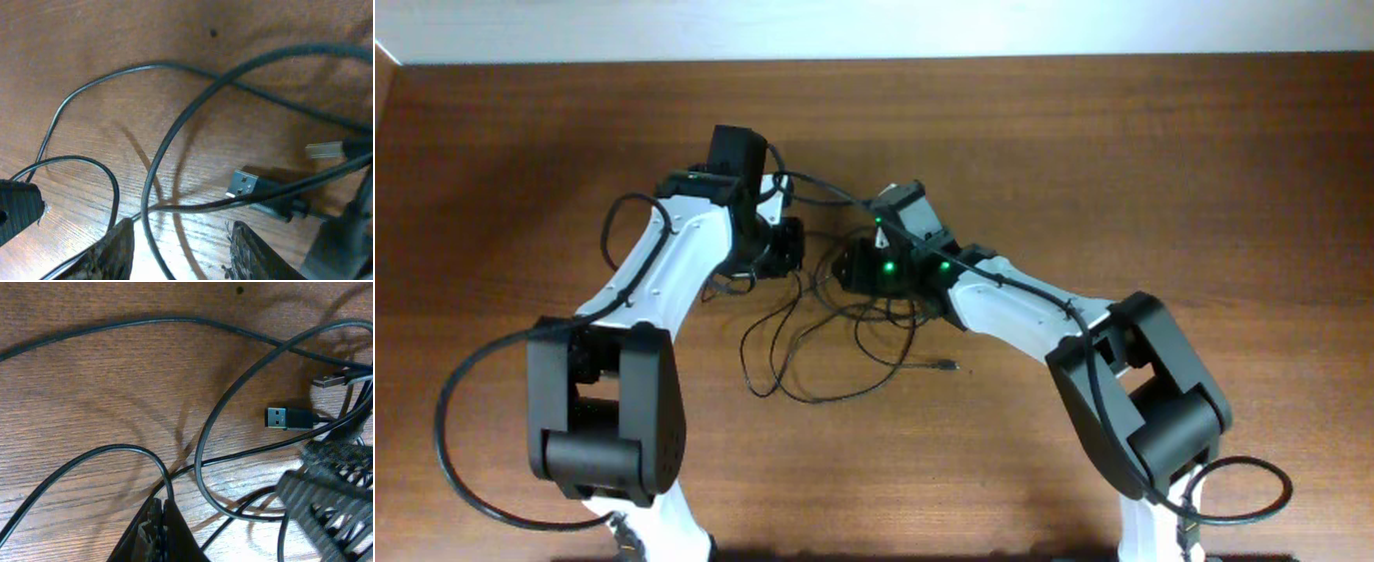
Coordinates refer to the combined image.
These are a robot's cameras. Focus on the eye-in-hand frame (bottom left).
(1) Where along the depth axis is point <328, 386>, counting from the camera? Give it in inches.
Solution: ~6.5 inches
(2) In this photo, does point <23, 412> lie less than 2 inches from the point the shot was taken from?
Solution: no
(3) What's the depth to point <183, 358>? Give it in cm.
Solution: ~14.0 centimetres
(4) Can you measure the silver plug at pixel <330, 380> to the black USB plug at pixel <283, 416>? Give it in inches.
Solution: ~1.5 inches
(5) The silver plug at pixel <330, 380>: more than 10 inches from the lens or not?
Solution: no
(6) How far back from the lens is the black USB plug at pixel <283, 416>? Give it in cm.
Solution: ~16.3 centimetres
